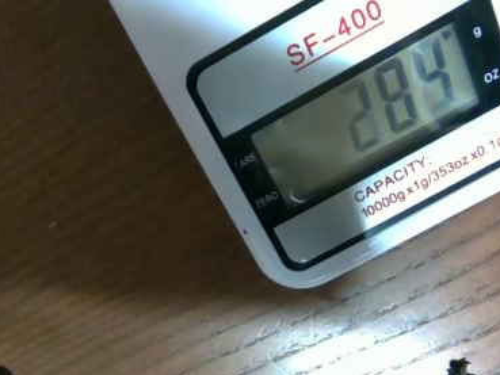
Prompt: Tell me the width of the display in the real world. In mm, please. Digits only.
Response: 20

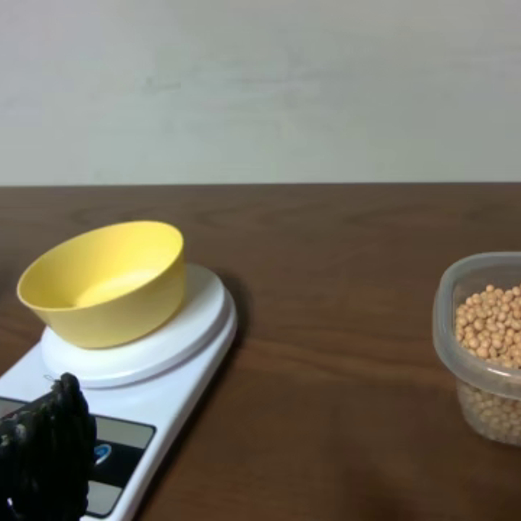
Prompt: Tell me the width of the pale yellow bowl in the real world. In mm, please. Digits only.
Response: 98

